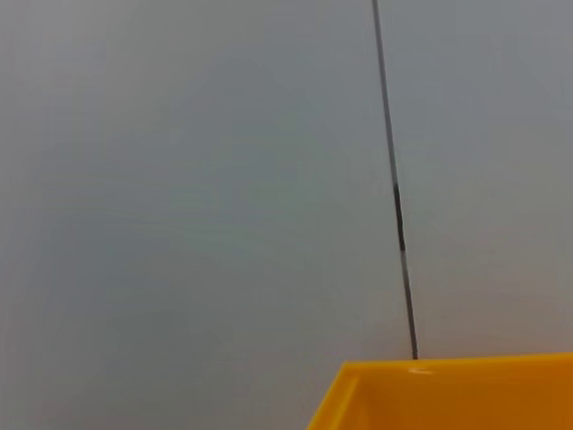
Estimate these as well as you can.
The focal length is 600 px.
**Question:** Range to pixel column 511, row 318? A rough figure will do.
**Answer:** 39 centimetres

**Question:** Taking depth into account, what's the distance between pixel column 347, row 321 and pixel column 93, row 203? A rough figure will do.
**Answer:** 20 centimetres

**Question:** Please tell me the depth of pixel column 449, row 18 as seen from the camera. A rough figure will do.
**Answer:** 39 centimetres

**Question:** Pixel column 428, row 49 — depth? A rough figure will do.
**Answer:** 39 centimetres

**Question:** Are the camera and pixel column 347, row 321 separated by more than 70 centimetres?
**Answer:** no

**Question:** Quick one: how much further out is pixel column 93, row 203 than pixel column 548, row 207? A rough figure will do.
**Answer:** 6 centimetres

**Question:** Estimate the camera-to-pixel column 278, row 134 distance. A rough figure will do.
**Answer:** 41 centimetres

